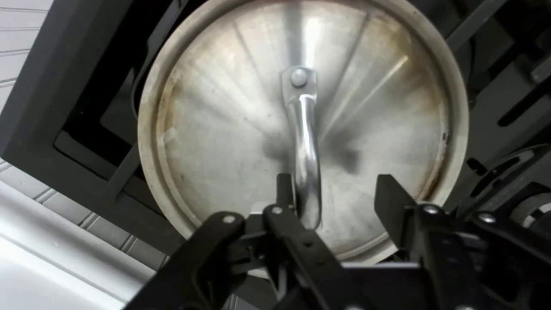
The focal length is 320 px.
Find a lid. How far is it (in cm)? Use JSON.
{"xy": [223, 128], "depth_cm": 18.1}
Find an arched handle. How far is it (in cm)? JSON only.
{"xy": [307, 155], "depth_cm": 14.3}
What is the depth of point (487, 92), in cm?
22.7
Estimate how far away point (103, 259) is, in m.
0.276
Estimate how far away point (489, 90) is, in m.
0.226
